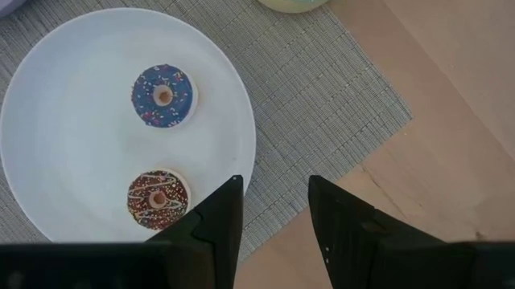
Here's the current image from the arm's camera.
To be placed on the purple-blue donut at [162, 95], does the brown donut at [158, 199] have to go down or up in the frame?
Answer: Up.
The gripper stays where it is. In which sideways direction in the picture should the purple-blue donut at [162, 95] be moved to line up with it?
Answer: Right.
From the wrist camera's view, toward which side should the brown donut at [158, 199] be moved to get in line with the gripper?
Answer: Right.
